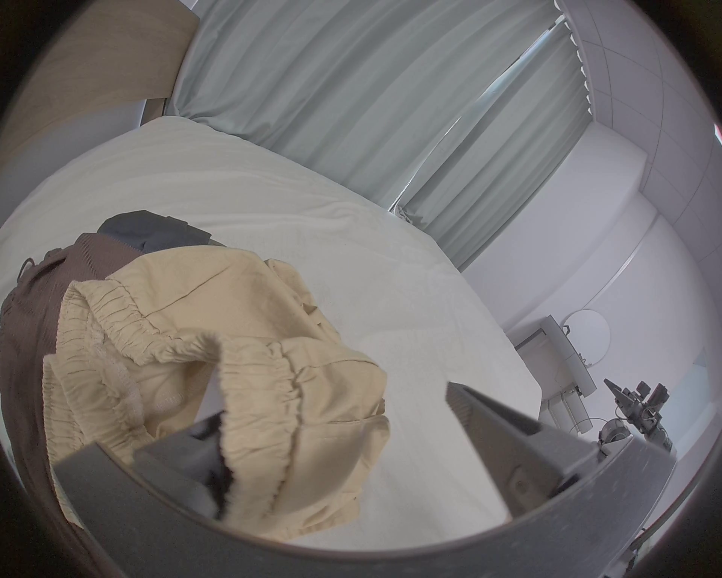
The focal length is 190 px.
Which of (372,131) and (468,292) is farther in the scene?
(468,292)

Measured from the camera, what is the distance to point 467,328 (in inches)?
25.26

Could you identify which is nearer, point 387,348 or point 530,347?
point 387,348

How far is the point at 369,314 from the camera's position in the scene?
1.220 feet

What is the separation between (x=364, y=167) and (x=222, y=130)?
2.593ft

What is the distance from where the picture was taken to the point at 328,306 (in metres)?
0.322

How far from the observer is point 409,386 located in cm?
30.5

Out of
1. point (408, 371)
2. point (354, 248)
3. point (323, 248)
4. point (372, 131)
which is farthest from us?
point (372, 131)

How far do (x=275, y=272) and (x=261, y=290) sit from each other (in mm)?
30

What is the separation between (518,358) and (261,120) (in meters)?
1.807

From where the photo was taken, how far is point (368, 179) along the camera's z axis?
1.117 m

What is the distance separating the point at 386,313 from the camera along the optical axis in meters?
0.408

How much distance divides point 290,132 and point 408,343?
1.077 m

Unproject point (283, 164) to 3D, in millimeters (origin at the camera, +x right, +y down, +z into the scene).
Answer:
(-341, -549, 735)

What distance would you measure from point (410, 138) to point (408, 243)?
65.9cm

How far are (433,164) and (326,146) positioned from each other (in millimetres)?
717

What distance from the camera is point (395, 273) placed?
23.01 inches

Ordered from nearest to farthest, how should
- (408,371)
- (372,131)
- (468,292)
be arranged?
(408,371)
(372,131)
(468,292)

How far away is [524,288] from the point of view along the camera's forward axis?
1690 mm

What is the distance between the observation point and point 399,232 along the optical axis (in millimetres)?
1021

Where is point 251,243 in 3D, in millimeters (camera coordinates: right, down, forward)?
(-190, -80, 307)

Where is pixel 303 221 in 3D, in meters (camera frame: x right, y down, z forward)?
(-0.144, -0.171, 0.465)

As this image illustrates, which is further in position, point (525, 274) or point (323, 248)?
point (525, 274)
